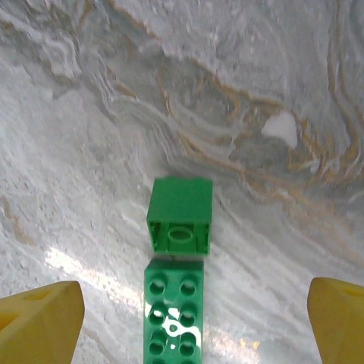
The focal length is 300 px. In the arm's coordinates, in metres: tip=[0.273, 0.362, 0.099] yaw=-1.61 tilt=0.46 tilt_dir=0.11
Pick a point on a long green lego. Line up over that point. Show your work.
Long green lego: at (175, 315)
Going straight down, the gripper lands at: (204, 249)
Offset right in the picture ~ -0.016 m
Offset up in the picture ~ -0.035 m
Picture right, in the arm's axes = (cos(yaw), sin(yaw)) = (cos(-1.61), sin(-1.61)) = (-0.039, -0.999)
Picture up, in the arm's axes = (-sin(yaw), cos(yaw)) = (0.999, -0.039)
Move = offset right * picture right + offset up * picture up = -0.016 * (-0.039, -0.999) + (-0.035) * (0.999, -0.039) = (-0.034, 0.017) m
Goal = tip + move = (0.273, 0.362) + (-0.034, 0.017) = (0.239, 0.379) m
Length of the move = sqrt((-0.034)**2 + 0.017**2) = 0.038 m
Lined up already (within 0.02 m)? 0.038 >= 0.02, so no
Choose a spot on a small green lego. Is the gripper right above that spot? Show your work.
Small green lego: at (180, 216)
Going straight down, the gripper lands at: (204, 249)
Offset right in the picture ~ -0.011 m
Offset up in the picture ~ 0.020 m
Picture right, in the arm's axes = (cos(yaw), sin(yaw)) = (cos(-1.61), sin(-1.61)) = (-0.039, -0.999)
Picture up, in the arm's axes = (-sin(yaw), cos(yaw)) = (0.999, -0.039)
Move = offset right * picture right + offset up * picture up = -0.011 * (-0.039, -0.999) + 0.020 * (0.999, -0.039) = (0.020, 0.010) m
Goal = tip + move = (0.273, 0.362) + (0.020, 0.010) = (0.293, 0.372) m
Length of the move = sqrt(0.020**2 + 0.010**2) = 0.022 m
Lined up (within 0.02 m)? 0.022 >= 0.02, so no
